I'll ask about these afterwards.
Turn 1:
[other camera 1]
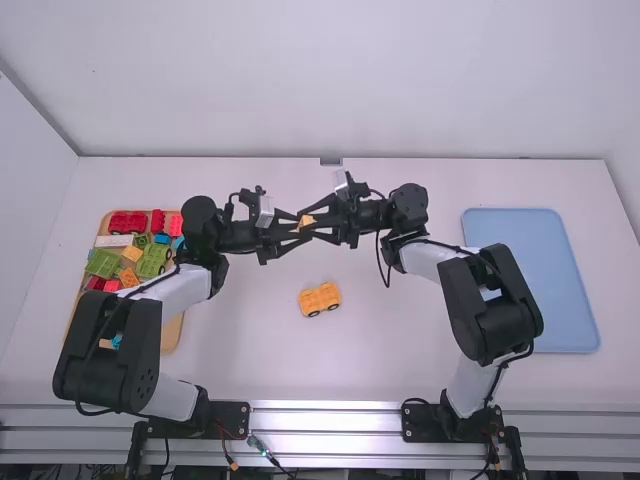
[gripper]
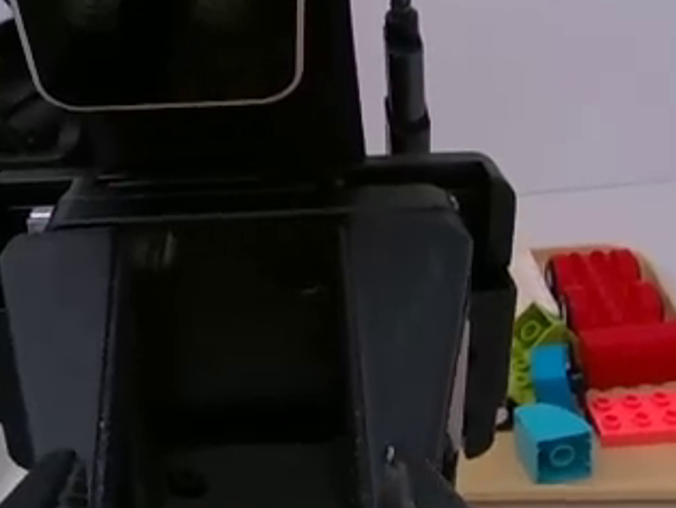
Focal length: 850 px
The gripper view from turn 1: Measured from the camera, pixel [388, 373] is 5 inches away.
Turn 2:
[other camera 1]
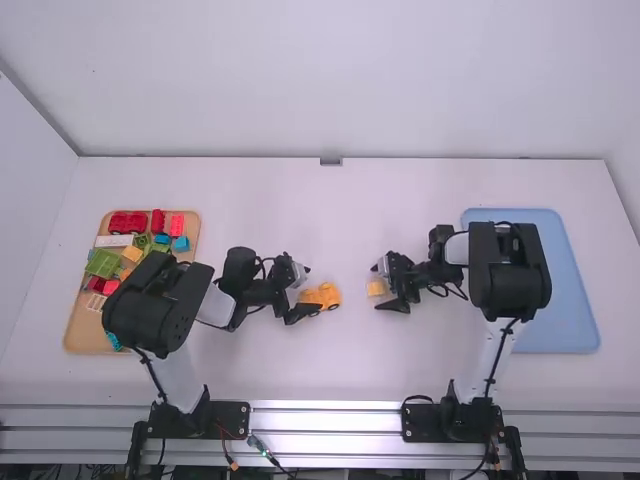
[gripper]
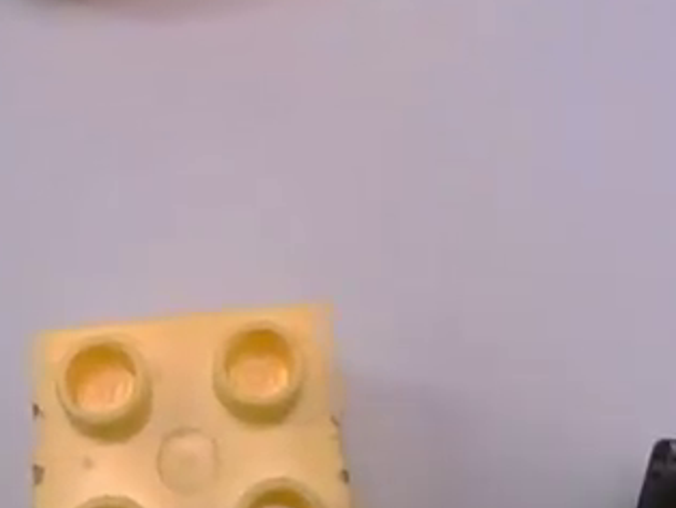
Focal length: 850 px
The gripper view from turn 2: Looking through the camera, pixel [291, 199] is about 5 inches away.
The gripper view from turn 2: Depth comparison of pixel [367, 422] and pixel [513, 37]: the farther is pixel [513, 37].
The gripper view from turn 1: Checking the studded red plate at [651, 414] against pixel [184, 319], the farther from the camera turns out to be the studded red plate at [651, 414].
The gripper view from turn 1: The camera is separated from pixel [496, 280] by 7 inches.
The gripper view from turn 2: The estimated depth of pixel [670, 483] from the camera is 4 inches.
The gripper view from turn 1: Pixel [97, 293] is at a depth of 5 inches.
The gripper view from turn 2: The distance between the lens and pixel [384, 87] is 5 inches.
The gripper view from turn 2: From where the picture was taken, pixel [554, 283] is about 5 inches away.
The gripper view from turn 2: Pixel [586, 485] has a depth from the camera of 4 inches.
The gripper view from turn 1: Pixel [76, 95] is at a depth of 5 inches.
